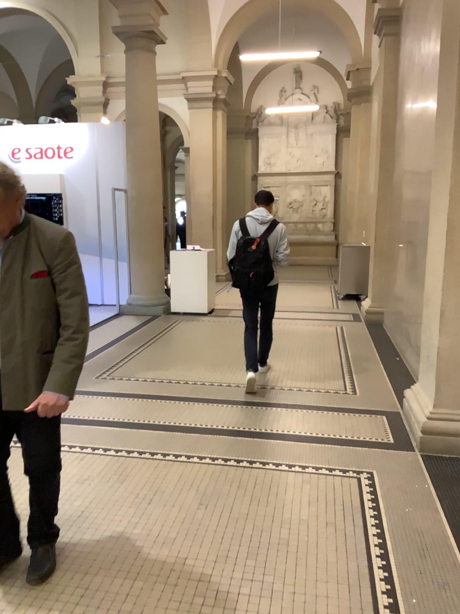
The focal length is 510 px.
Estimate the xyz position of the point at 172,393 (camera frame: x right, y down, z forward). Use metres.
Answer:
(-0.51, 0.76, 4.43)

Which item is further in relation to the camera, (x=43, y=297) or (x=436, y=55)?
(x=436, y=55)

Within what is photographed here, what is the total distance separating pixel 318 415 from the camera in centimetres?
396

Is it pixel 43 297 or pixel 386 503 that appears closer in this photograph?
pixel 43 297

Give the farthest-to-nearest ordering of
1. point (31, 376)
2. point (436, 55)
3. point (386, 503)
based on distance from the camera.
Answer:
1. point (436, 55)
2. point (386, 503)
3. point (31, 376)

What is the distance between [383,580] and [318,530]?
0.41 metres

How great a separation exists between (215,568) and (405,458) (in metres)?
1.56

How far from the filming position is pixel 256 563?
2256 mm

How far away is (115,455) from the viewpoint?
3.28 meters

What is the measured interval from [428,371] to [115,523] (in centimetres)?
227

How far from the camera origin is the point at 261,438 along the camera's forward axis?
355 cm

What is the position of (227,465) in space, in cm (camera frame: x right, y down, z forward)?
(-2, 99, 316)

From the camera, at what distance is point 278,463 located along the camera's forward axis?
3.19m

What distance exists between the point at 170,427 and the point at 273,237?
1848mm

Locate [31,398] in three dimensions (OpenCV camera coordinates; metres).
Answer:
(-0.76, 0.35, 1.95)

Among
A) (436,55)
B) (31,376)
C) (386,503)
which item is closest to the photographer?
(31,376)

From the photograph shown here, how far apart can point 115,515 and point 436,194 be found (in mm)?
2819

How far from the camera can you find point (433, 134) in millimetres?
3516

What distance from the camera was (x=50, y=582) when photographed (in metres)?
2.14

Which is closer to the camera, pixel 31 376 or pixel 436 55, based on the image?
pixel 31 376

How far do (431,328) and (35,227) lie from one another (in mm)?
2646

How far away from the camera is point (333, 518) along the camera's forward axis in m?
2.60

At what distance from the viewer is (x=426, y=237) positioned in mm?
3627
